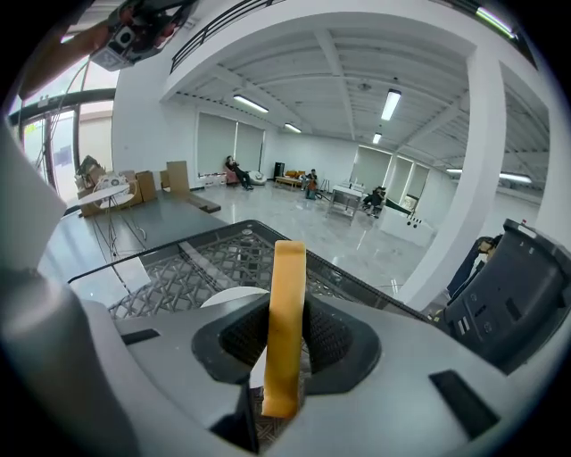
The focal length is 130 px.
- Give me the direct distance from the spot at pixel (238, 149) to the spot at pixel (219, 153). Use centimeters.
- 98.6 cm
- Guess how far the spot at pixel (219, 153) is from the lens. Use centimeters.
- 418.8 cm
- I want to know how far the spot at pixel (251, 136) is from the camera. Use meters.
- 5.137 m
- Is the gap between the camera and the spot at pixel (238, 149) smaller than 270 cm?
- nope
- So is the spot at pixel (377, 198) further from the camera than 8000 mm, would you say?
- nope
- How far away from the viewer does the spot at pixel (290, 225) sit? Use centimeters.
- 278.1 cm
